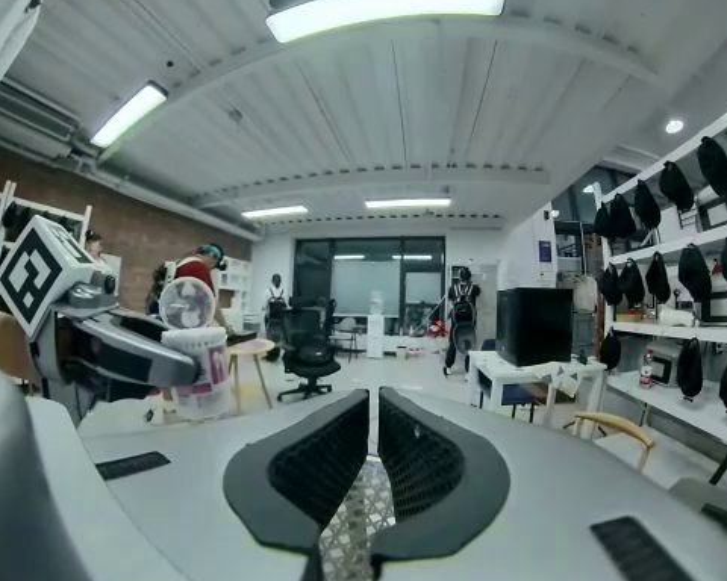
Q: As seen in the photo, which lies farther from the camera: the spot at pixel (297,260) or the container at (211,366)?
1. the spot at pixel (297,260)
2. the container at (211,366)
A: 1
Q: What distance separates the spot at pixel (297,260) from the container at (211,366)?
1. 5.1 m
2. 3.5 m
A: 1
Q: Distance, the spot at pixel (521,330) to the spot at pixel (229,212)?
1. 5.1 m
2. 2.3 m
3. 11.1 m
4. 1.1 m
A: 1
